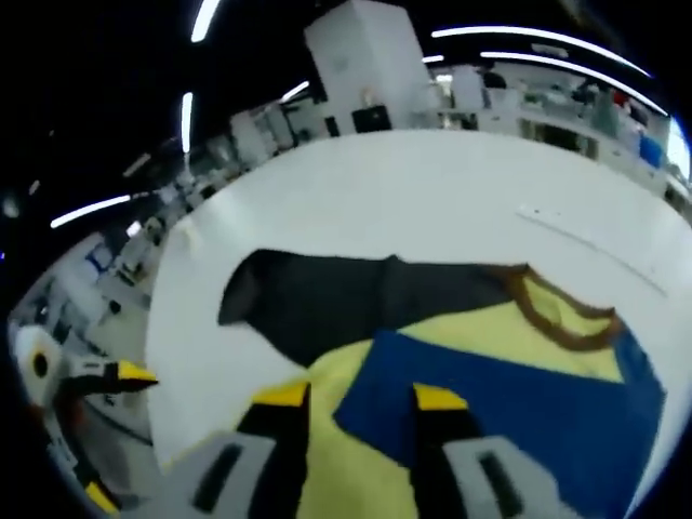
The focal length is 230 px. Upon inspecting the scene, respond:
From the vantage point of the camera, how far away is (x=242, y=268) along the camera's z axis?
295 millimetres

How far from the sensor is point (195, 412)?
0.566ft

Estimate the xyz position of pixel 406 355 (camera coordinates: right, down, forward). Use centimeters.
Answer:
(3.9, 5.7, 16.7)

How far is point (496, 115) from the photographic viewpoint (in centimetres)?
130.8

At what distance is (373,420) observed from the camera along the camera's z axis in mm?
137

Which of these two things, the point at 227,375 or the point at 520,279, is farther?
the point at 227,375

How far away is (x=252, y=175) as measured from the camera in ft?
3.84

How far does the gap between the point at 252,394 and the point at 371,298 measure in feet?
0.49

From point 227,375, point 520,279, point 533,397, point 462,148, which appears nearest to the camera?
point 533,397

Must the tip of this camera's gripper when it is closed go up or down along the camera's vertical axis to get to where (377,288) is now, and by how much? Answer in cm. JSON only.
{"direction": "up", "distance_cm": 4.8}

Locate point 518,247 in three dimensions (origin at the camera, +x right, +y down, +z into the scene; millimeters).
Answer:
(192, -40, 215)

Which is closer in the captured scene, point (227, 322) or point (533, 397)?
point (533, 397)

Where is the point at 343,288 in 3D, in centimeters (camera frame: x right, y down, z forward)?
(-1.3, 0.7, 24.3)

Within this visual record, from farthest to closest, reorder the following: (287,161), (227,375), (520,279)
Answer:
(287,161)
(227,375)
(520,279)

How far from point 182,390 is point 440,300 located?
315 mm

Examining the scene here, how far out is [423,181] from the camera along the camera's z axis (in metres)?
0.40

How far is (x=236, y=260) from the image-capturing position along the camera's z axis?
38.3cm

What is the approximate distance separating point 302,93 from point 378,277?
5.99 metres

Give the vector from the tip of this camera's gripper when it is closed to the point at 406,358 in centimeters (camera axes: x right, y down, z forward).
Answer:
(2.8, 0.4, 3.8)

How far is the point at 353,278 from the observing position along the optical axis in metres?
0.25

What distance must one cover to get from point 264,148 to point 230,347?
19.262 feet

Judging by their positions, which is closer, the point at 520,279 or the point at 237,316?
the point at 520,279

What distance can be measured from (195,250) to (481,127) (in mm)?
2309

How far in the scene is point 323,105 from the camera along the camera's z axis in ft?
8.00

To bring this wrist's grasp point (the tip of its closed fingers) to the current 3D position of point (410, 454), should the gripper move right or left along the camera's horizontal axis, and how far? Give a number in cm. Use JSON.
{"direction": "right", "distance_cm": 2.4}

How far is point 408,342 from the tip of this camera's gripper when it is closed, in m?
0.06

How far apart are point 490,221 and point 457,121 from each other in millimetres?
3364
